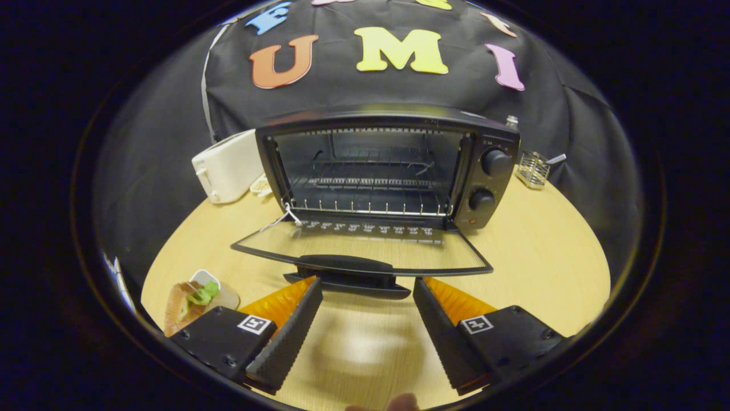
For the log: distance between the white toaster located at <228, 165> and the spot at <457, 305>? 500 millimetres
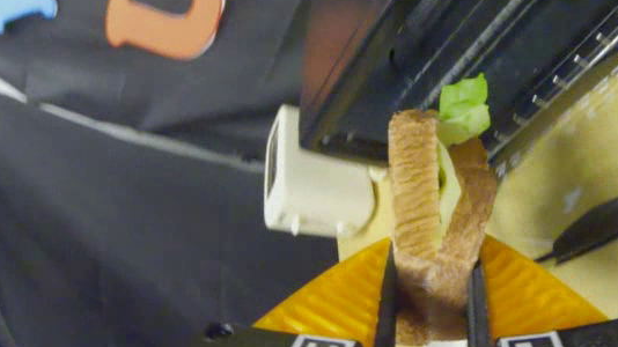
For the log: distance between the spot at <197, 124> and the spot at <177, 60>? 201 millimetres
